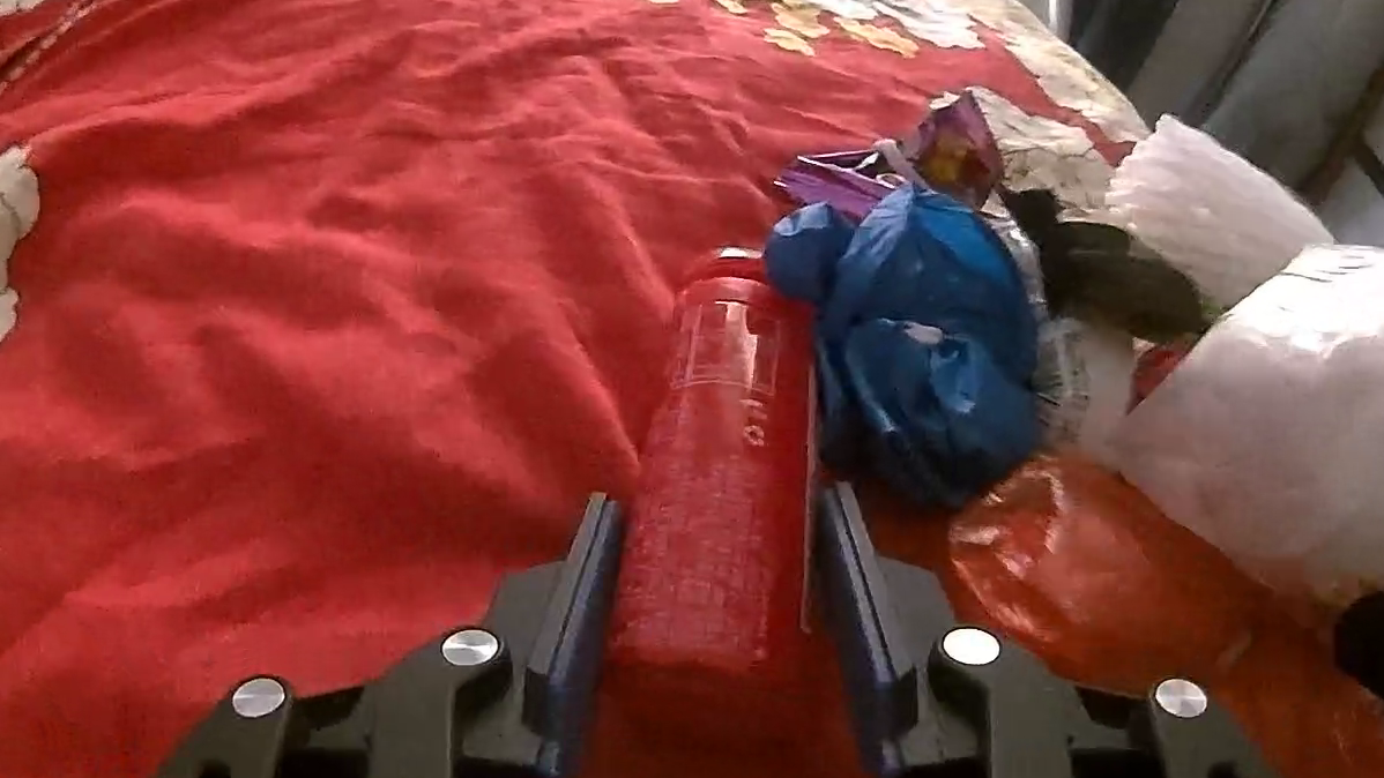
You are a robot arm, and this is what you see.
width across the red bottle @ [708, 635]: 3 centimetres
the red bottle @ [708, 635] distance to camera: 9 centimetres
